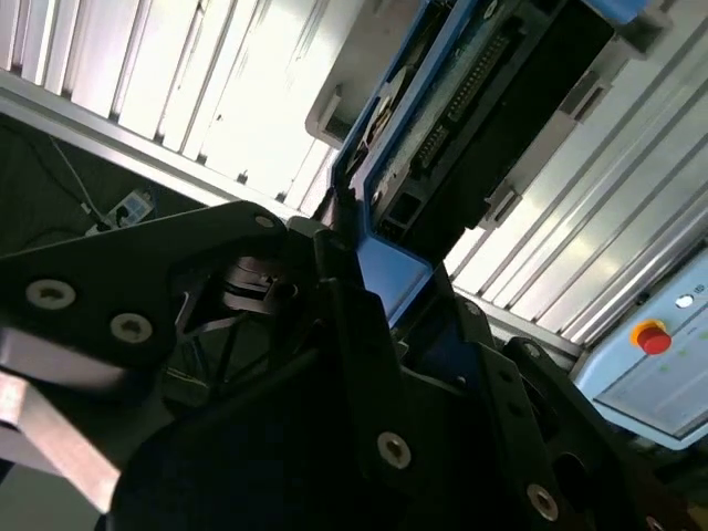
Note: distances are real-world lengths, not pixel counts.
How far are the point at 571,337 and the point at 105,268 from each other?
54.7 centimetres

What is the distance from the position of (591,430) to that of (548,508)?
0.037 meters

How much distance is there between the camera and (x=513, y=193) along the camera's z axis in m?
0.398

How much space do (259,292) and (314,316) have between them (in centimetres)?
2.3

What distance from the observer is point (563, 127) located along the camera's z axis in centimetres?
39.0

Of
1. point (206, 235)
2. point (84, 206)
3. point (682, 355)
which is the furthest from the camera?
point (84, 206)

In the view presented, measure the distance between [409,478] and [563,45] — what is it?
91 mm

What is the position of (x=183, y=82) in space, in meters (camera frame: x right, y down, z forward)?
(-0.143, -0.154, 0.370)

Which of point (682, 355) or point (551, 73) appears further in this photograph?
point (682, 355)

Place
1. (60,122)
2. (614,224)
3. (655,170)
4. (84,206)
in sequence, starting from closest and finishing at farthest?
(60,122), (655,170), (614,224), (84,206)

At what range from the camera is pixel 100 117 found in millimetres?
380

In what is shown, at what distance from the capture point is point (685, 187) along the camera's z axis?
1.393 feet

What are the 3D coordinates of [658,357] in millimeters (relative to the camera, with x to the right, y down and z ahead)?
(350, 108, 496)

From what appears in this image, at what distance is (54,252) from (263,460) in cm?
4.7

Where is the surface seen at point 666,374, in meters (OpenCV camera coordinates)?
(0.370, 0.130, 0.510)

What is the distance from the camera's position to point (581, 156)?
40.9 centimetres

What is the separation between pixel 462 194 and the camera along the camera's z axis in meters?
0.110

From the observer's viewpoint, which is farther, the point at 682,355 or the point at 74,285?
the point at 682,355

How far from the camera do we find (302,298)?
0.106 m

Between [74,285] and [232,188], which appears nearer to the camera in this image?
[74,285]

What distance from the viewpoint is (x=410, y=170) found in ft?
0.361

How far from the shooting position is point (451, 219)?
4.45 inches

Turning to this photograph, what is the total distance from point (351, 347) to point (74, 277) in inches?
1.82
